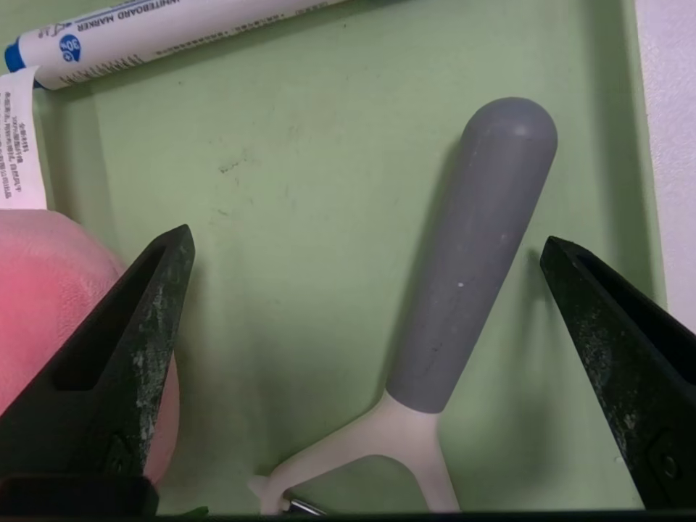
<question>For this image, determine the depth of the peeler at (x=471, y=254). Use centimetres.</question>
<answer>11.9 cm.</answer>
<question>Could you estimate how far the surface at (x=353, y=365) is from the camera, in centimetres?</question>
<answer>14.4 cm.</answer>
<question>Tell me the distance from the viewpoint to the surface at (x=325, y=499). Use centimetres.</question>
<answer>14.9 cm.</answer>
<question>Looking at this photo, what's the depth of the surface at (x=544, y=220), in centimetres?</question>
<answer>13.4 cm.</answer>
